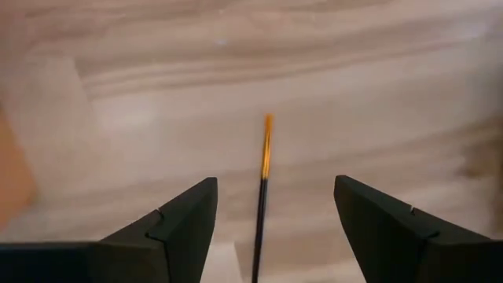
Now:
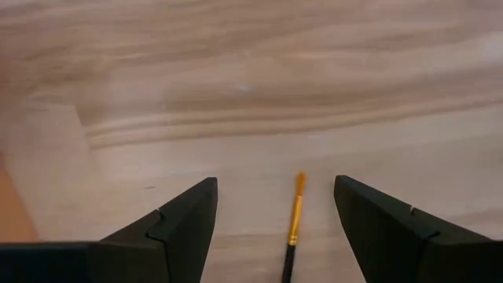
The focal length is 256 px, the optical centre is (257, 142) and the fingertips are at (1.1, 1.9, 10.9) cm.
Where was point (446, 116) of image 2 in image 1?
[376, 65]
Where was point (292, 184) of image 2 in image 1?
[262, 124]
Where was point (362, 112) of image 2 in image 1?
[314, 61]
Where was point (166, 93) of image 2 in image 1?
[155, 47]
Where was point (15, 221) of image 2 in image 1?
[15, 168]
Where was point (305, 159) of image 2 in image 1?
[271, 102]
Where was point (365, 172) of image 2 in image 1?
[319, 114]
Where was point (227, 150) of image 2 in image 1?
[208, 97]
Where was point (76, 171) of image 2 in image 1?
[74, 121]
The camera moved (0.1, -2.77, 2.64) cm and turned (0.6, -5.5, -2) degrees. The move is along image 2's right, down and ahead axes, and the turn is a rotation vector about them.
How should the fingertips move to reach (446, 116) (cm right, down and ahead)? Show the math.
In image 1: (376, 65)
Lens distortion: small
Corrected for the turn = (376, 65) rotated by (-0.6, 5.5, 2) degrees = (410, 69)
Shift in y = 69 − 116 = -47 px
Pixels from centre = 69 − 142 = -73 px
Depth = (focal length × move down − pixels from centre × move ahead) / shift = (256 × (-2.77) − (-73) × 2.64) / (-47) = (-709.12 − (-192.72)) / (-47) = -516.4 / (-47) = 11.0 cm
Right of the camera ≈ 8.3 cm
Down from the camera ≈ -1.1 cm
From the fingertips = (right, down, depth) − fingertips = (8.3, -1.1, 11.0) − (1.1, 1.9, 10.9) = (7.2, -3.0, 0.1) cm
Would the fingertips close on that exact spot? no
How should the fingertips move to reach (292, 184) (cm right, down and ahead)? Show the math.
In image 1: (262, 124)
Lens distortion: small
Corrected for the turn = (262, 124) rotated by (-0.6, 5.5, 2) degrees = (287, 127)
Shift in y = 127 − 184 = -57 px
Pixels from centre = 127 − 142 = -15 px
Depth = (focal length × move down − pixels from centre × move ahead) / shift = (256 × (-2.77) − (-15) × 2.64) / (-57) = (-709.12 − (-39.6)) / (-57) = -669.52 / (-57) = 11.7 cm
Right of the camera = (x − centre x) × depth / focal length = (292 − 257) × 11.7 / 256 = 1.6 cm
Down from the camera = (y − centre y) × depth / focal length = (184 − 142) × 11.7 / 256 = 1.9 cm
From the fingertips = (right, down, depth) − fingertips = (1.6, 1.9, 11.7) − (1.1, 1.9, 10.9) = (0.5, 0.0, 0.8) cm
Would the fingertips close on that exact spot? maybe
